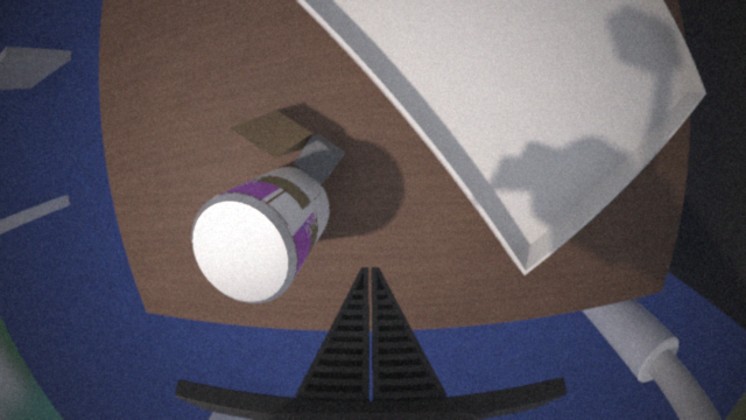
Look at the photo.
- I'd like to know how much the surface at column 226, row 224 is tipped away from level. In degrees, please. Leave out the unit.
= 0
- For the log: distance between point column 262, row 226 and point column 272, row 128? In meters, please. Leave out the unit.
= 0.09
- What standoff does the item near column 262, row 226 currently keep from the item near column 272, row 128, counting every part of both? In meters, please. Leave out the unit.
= 0.02
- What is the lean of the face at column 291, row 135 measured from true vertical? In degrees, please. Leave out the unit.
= 13
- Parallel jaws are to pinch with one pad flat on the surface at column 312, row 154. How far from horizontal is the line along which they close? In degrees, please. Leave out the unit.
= 90
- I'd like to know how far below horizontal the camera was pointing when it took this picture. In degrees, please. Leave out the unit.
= 74
